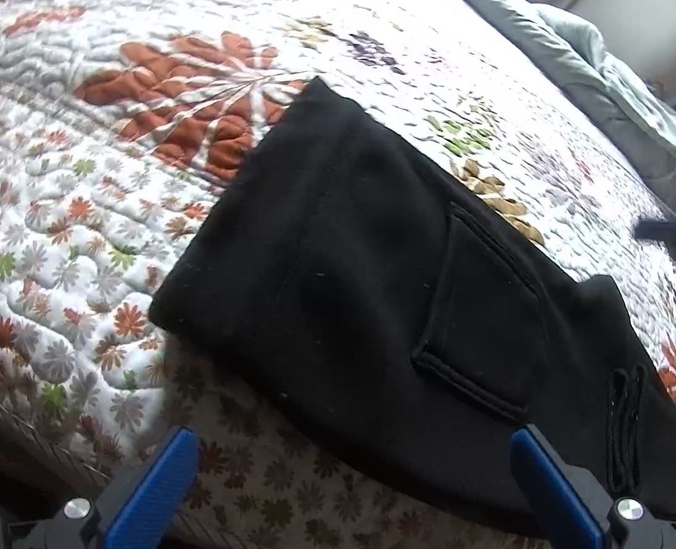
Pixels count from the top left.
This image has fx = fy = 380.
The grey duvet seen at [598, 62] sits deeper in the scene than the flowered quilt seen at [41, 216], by 0.70 m.
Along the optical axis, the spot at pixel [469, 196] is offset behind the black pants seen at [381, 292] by 0.06 m.
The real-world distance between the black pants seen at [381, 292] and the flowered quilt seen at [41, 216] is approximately 0.15 m.
